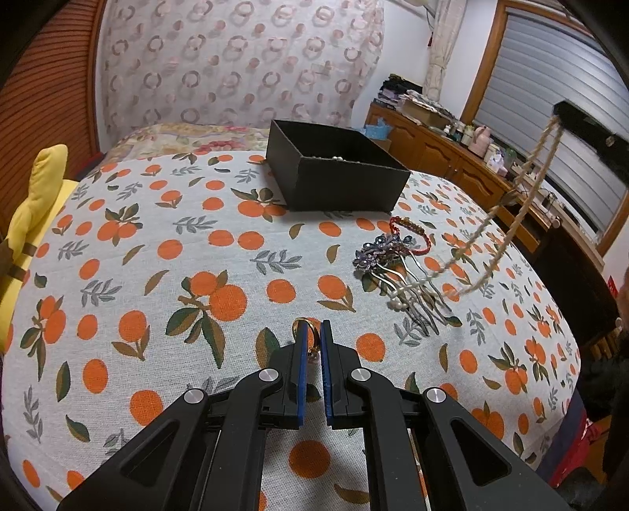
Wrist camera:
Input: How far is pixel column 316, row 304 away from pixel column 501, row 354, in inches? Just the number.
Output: 7.1
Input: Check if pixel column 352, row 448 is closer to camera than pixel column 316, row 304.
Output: yep
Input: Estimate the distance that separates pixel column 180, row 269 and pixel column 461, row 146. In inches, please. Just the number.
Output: 76.5
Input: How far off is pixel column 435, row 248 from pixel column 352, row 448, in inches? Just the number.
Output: 8.6
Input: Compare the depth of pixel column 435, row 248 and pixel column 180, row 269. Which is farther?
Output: pixel column 435, row 248
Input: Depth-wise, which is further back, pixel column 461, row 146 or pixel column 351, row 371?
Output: pixel column 461, row 146
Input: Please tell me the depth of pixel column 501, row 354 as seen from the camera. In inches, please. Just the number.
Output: 6.4
